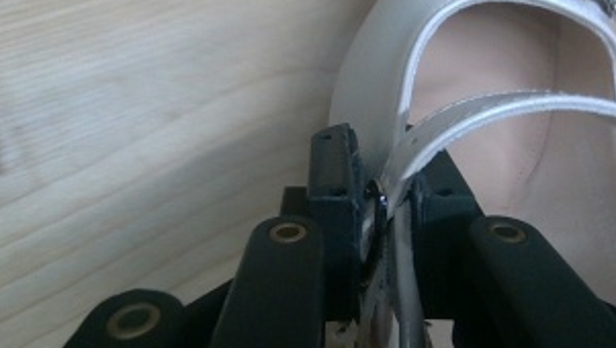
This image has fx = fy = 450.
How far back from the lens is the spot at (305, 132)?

0.152 m

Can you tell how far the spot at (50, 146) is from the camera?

0.140 m

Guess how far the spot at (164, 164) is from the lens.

0.144 m

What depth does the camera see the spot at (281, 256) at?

0.069 m

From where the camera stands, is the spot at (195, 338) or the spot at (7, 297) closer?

The spot at (195, 338)

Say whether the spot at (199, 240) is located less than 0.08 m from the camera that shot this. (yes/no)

No

